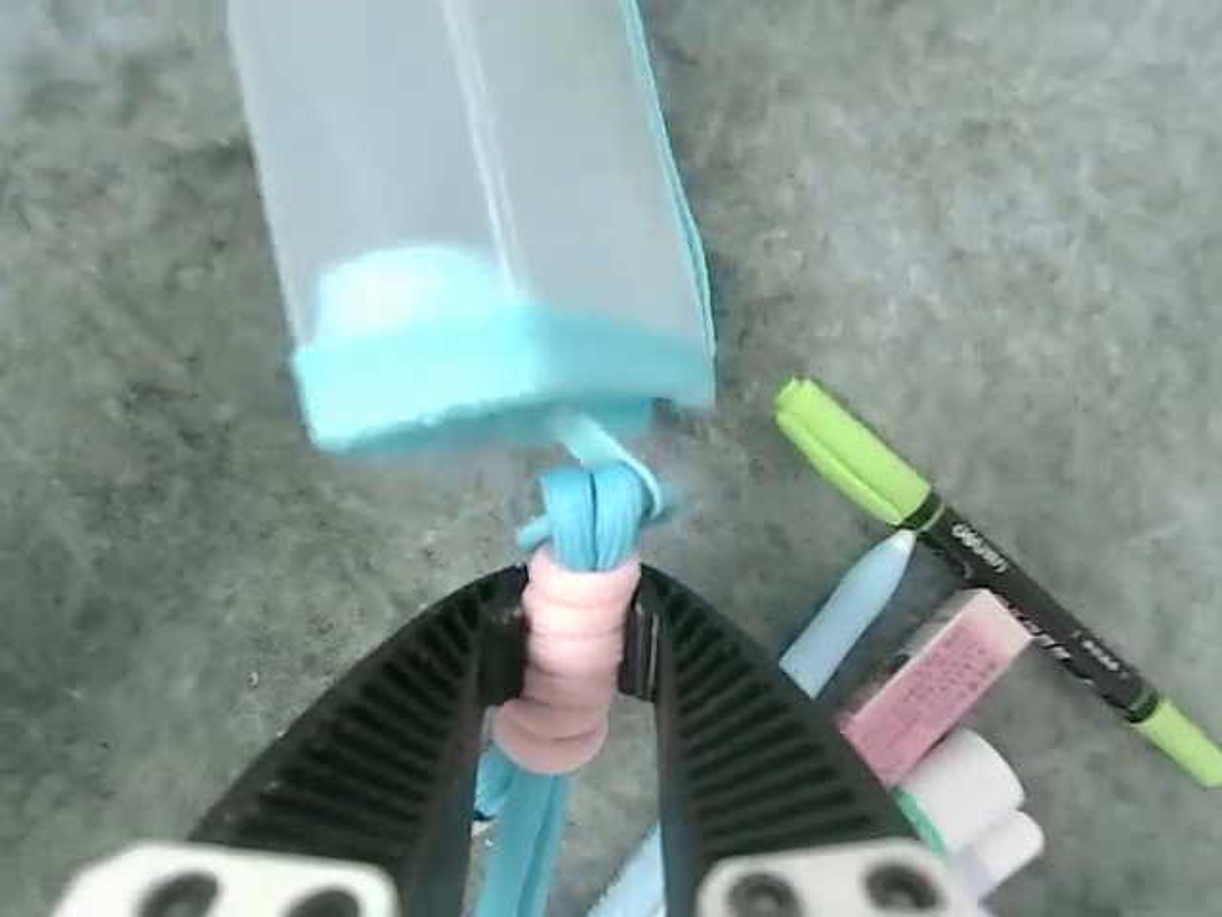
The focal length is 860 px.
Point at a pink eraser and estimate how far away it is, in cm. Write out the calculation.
Location: (951, 660)
Opposite edges: (900, 650), (963, 713)
Apparent size = √((963 − 900)² + (713 − 650)²) = 89 px
True size ≈ 2.0 cm
Distance from the camera = focal length × true size ÷ apparent size = 860 × 2.0 ÷ 89 = 19.3 cm
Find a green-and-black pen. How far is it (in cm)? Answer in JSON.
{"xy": [875, 478], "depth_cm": 20.8}
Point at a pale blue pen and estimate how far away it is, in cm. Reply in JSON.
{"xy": [867, 587], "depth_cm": 20.6}
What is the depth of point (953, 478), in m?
0.218
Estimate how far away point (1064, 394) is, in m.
0.221
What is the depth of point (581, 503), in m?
0.118
